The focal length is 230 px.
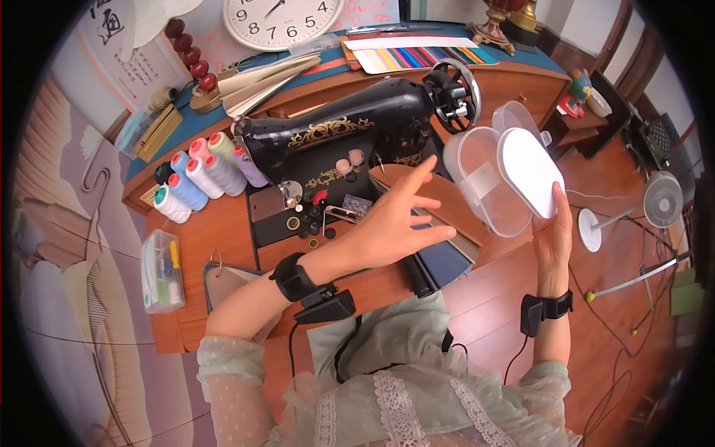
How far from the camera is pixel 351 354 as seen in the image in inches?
18.75

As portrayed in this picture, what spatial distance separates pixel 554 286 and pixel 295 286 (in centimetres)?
33.4

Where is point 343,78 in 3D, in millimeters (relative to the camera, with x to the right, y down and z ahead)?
(-38, -313, 395)

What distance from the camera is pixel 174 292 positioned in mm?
342

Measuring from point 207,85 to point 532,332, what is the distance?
2.695 ft

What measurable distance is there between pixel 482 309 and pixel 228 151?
1.291 meters

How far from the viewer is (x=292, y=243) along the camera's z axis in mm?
399

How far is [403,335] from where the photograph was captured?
487 mm

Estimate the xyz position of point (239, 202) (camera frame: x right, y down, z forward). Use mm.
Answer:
(-255, -58, 427)

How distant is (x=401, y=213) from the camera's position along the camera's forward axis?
0.214 meters

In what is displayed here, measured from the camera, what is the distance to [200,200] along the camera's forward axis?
1.328 feet

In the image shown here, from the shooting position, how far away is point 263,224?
41.7 cm

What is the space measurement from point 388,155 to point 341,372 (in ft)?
1.465

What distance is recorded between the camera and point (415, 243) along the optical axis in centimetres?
21.3

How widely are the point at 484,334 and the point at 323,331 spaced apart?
86.2cm

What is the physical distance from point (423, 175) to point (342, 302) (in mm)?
161

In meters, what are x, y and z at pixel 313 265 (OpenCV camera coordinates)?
(-0.047, 0.034, 0.217)

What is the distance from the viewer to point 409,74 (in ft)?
1.250
